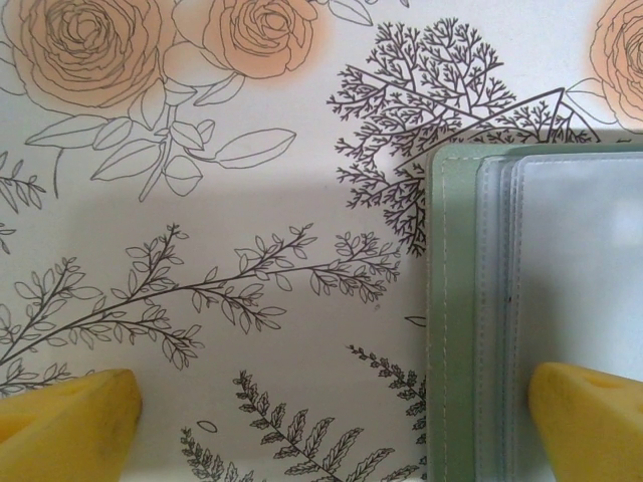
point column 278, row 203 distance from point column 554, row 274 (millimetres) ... 66
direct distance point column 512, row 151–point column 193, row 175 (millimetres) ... 75
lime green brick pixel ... no lime green brick visible
